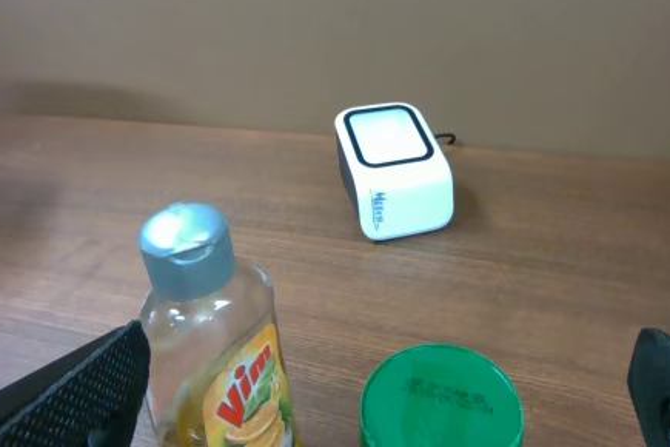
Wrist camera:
1. Looking at the wrist camera feed, what's the up/down separation between the bottle @ <217, 383> and the gripper's pointing line? Measure in cm. A rough figure will do. Say it as you would aloud.
down eight centimetres
2. How far must the jaws travel forward to reach the level of the green-lidded jar? Measure in cm. A rough figure will do. Say it as you would aloud.
seven centimetres
3. How far up or down in the gripper frame must the TCP shift to be aligned with the green-lidded jar? Measure in cm. A rough figure will do. Say it as you would aloud.
down ten centimetres
4. Is the bottle @ <217, 383> leftwards compared to the claw?
yes
5. Along the line the hand is pointing, how far ahead of the fingertips does the bottle @ <217, 383> lie? Measure in cm. A rough figure will do. Say it as you would aloud.
seven centimetres
6. With respect to the gripper, is the green-lidded jar located on the left or on the right?
right
